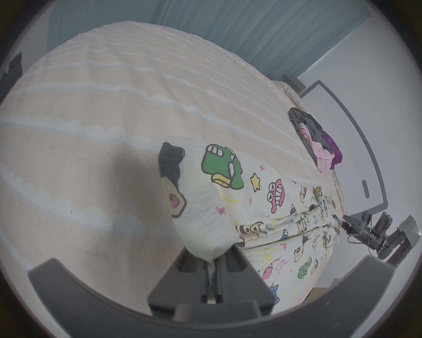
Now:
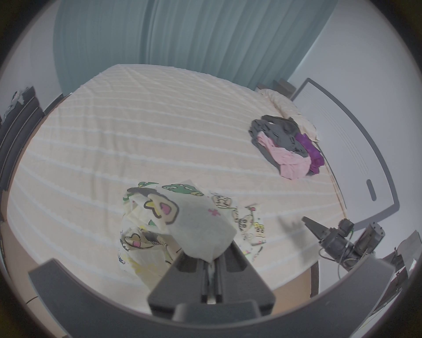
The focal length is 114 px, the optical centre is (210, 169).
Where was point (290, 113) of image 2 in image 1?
[306, 110]
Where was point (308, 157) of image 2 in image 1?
[333, 154]
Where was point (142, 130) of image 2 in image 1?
[207, 83]
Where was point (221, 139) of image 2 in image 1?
[282, 124]
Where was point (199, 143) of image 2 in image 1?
[272, 123]
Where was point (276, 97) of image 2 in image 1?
[292, 92]
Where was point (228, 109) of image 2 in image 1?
[267, 92]
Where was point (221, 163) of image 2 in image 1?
[293, 150]
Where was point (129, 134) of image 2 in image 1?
[190, 83]
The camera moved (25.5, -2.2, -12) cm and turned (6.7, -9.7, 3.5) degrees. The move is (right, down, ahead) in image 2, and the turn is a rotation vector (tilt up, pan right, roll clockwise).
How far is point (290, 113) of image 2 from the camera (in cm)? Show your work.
In image 1: (306, 110)
Lens distortion: too large to triangulate
Depth ≈ 73.1 cm
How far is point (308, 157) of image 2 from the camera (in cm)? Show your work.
In image 1: (333, 154)
Lens distortion: too large to triangulate
Depth ≈ 42.6 cm
